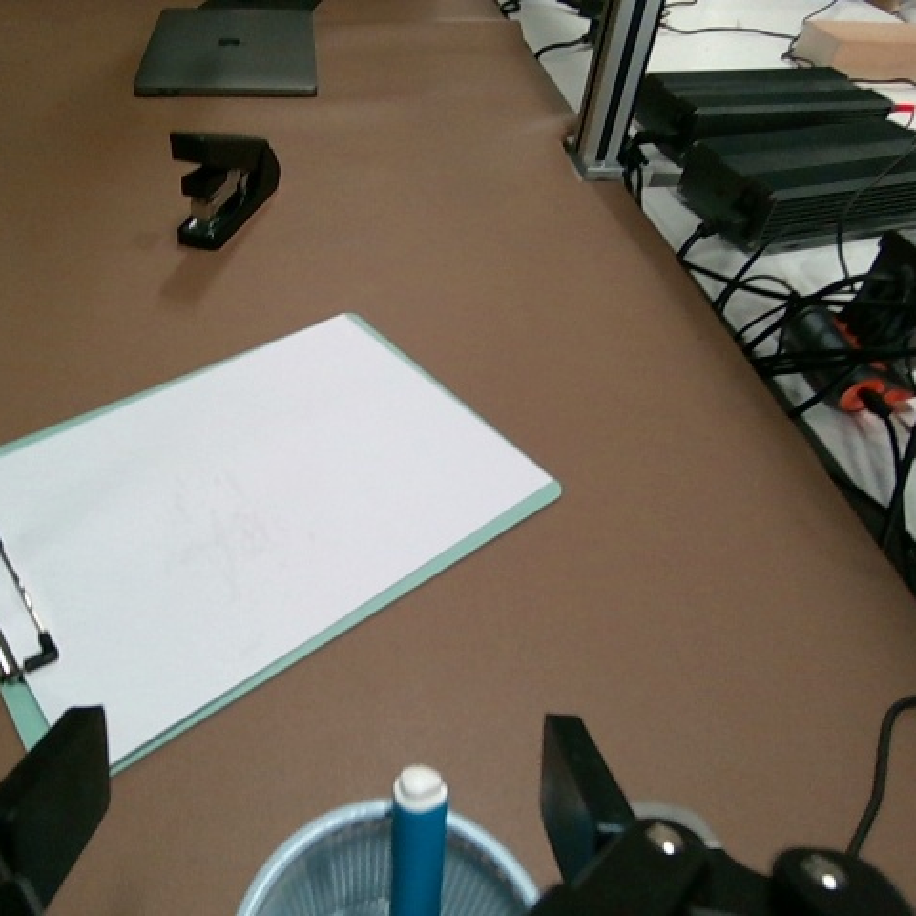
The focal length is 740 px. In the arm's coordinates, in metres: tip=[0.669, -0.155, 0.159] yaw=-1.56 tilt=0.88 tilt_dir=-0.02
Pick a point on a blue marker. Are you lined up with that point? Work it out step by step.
Blue marker: at (420, 791)
Where the gripper would land, going straight down: (335, 831)
Gap right in the image ≈ 0.023 m
Gap up in the image ≈ 0.002 m
Image right, in the arm's axes = (cos(yaw), sin(yaw)) = (cos(-1.56), sin(-1.56)) = (0.011, -1.000)
Image up, in the arm's axes = (-sin(yaw), cos(yaw)) = (1.000, 0.011)
Move = gap right × image right + gap up × image up = 0.023 × (0.011, -1.000) + 0.002 × (1.000, 0.011) = (0.002, -0.023) m
Target = tip + move = (0.669, -0.155) + (0.002, -0.023) = (0.671, -0.178) m
Length of the move = √(0.002² + (-0.023)²) = 0.023 m
Lined up (within 0.02 m)? 0.023 ≥ 0.02, so no
